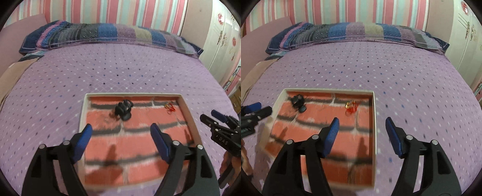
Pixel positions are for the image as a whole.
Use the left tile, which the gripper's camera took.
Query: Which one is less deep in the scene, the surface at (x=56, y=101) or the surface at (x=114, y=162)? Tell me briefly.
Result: Should be the surface at (x=114, y=162).
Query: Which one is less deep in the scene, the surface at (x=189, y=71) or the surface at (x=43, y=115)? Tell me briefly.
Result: Should be the surface at (x=43, y=115).
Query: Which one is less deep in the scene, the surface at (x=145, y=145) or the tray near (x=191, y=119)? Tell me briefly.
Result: Should be the surface at (x=145, y=145).
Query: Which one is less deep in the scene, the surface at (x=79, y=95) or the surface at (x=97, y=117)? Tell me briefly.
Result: Should be the surface at (x=97, y=117).
